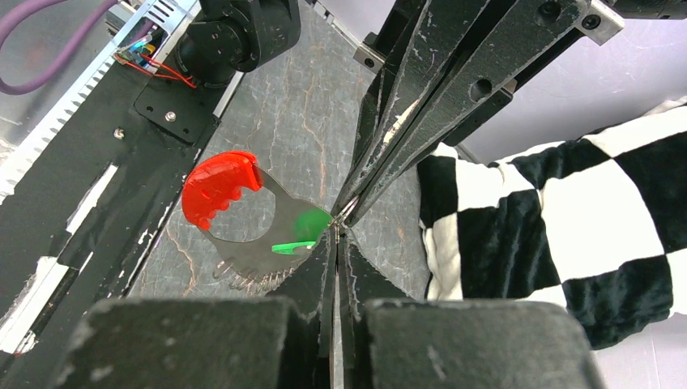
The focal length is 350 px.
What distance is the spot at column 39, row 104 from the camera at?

306mm

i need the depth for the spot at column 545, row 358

30mm

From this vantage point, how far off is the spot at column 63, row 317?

289mm

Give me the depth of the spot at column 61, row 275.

293mm

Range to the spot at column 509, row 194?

539mm

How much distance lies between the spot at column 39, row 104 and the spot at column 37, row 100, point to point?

3mm

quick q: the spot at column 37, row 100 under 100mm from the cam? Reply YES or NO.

NO

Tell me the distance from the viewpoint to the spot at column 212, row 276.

373mm

